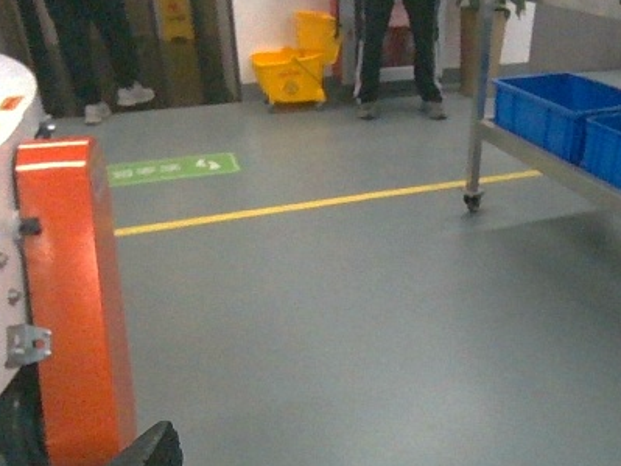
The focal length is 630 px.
1. Length of the straight line joining the point at (72, 231) and the point at (505, 120) in centimeters?
178.9 cm
2. Please report how much more distance separates the camera from the point at (505, 120) than from the point at (78, 381). (Unit: centimeters)
144.5 cm
3. Quick one: the point at (606, 165) nearer the lens than the point at (11, 206)?
no
